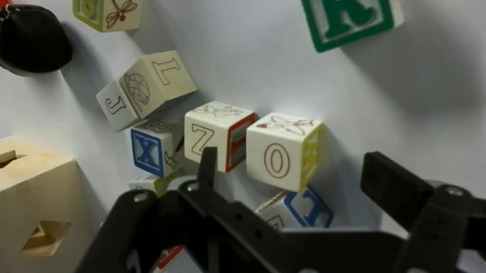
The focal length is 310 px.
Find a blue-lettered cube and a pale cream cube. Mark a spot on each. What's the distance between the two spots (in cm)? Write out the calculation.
Blue-lettered cube: pixel (157, 139), depth ≈ 20.1 cm
Pale cream cube: pixel (285, 143), depth ≈ 15.1 cm
Difference in the image plane ≈ 7.4 cm
Depth difference = 20.1 − 15.1 = 5.0 cm
Total distance = √(difference in the image plane² + depth difference²) = √(7.4² + 5.0²) = 8.9 cm
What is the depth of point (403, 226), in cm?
12.8
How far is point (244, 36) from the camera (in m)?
0.180
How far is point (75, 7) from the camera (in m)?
0.205
